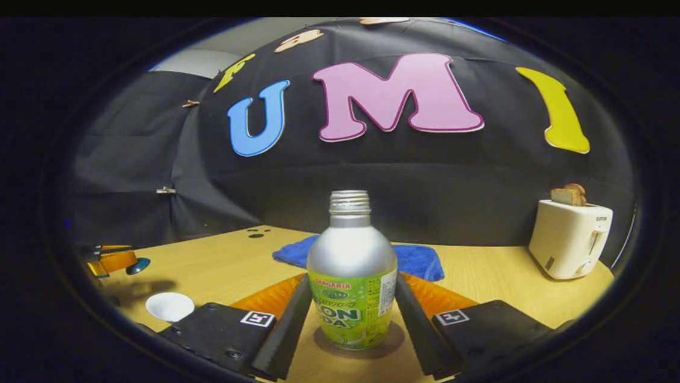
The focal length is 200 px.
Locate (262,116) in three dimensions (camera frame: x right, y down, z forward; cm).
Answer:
(-23.8, -26.2, 51.1)

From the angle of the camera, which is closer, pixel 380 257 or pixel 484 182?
pixel 380 257

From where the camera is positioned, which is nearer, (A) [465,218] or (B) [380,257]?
(B) [380,257]

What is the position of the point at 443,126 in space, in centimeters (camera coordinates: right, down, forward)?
(20.6, -15.5, 32.6)

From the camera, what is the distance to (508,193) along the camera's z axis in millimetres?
292

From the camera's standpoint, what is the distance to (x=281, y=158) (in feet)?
1.72

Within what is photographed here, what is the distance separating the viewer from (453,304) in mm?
74

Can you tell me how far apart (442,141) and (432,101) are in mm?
100

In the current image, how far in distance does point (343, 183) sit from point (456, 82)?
15.06 inches

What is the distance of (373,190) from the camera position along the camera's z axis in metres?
0.44

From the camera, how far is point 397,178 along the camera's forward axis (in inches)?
15.95

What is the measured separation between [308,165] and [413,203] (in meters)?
0.28

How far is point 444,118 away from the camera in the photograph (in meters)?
0.32

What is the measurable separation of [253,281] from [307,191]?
0.998ft

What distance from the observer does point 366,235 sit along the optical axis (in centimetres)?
11.2

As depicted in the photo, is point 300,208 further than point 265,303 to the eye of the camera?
Yes

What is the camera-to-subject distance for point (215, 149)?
631 millimetres

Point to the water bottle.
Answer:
[351, 273]
